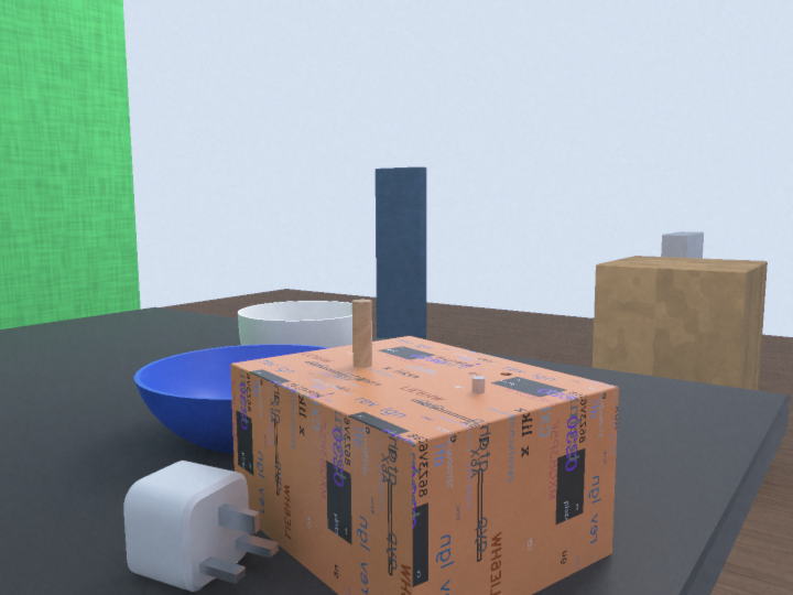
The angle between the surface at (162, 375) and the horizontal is 69 degrees.
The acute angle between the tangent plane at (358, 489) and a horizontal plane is 90 degrees.
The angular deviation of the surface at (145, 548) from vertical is 0 degrees.
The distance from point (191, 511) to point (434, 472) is 103 mm.
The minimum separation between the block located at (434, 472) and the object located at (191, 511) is 11 mm.
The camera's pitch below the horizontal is 8 degrees.
